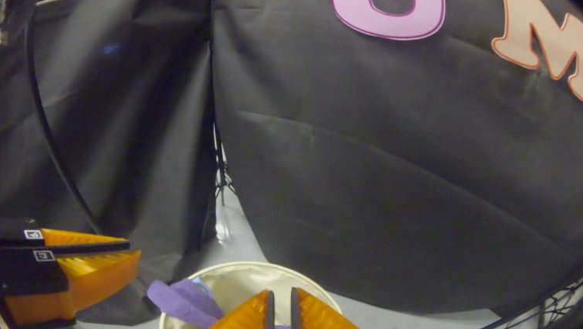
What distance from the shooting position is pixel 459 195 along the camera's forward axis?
449 millimetres

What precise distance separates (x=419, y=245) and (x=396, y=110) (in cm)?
38.1

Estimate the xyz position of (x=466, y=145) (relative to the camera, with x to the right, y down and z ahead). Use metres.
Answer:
(0.355, -0.055, 0.412)

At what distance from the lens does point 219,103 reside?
2.185 ft

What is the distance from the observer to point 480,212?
0.43 metres

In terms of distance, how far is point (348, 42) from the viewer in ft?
1.52

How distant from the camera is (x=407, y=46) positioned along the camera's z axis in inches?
15.81

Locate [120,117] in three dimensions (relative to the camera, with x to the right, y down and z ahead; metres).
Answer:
(-0.397, -0.139, 0.474)

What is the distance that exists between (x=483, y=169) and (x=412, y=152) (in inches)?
6.57

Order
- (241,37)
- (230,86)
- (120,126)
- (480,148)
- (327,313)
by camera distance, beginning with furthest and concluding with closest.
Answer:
(230,86) > (241,37) > (120,126) > (480,148) > (327,313)

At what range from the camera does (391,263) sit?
23.83 inches

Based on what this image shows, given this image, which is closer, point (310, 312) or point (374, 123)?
point (310, 312)

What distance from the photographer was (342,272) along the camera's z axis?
2.329ft

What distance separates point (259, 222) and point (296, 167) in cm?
29.6

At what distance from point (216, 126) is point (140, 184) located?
296 millimetres

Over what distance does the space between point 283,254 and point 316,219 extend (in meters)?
0.25

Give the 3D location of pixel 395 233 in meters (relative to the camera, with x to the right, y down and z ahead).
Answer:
(0.267, 0.192, 0.566)

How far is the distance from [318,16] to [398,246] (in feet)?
2.19

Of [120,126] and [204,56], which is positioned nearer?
[120,126]

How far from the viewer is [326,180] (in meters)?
0.61

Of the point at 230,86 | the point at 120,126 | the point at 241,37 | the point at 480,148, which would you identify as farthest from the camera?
the point at 230,86

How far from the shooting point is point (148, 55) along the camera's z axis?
1.523ft

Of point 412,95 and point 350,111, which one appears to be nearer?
point 412,95
